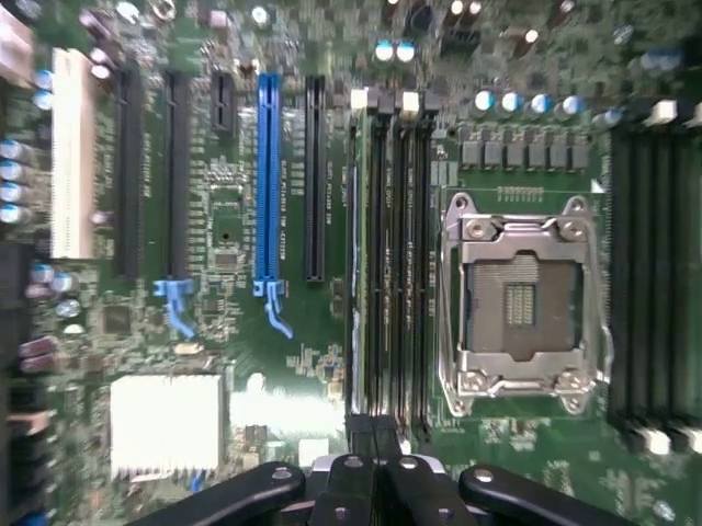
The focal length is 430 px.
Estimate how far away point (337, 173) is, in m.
0.197
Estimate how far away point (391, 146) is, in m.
0.197
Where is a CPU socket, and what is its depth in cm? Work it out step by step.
Location: (520, 306)
Edges: (522, 215), (526, 394)
Size in pixels = √((526 - 522)² + (394 - 215)²) = 179 px
Physical size ≈ 8.3 cm
Distance = focal length · physical size / size in pixels = 430 · 8.3 / 179 = 19.9 cm
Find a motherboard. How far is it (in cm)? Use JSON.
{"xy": [291, 218], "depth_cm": 19.6}
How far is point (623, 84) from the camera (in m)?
0.205
